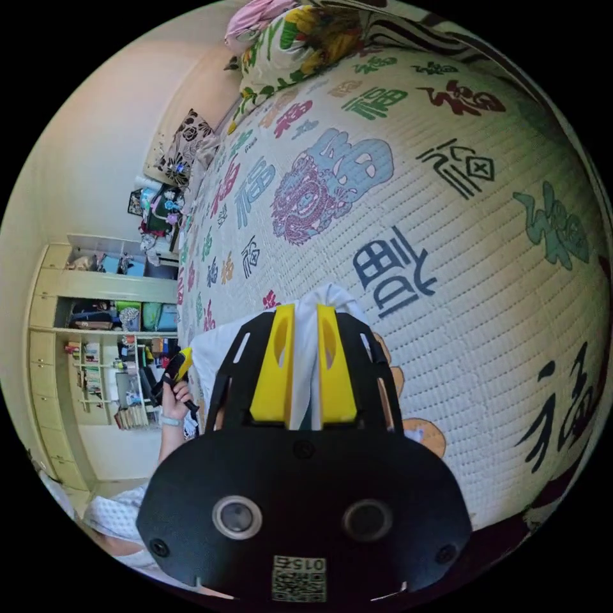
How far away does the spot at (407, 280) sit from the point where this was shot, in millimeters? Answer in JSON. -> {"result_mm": 137}
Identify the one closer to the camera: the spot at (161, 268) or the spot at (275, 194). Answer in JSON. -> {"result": "spot at (275, 194)"}
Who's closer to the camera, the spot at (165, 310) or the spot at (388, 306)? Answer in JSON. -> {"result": "spot at (388, 306)"}
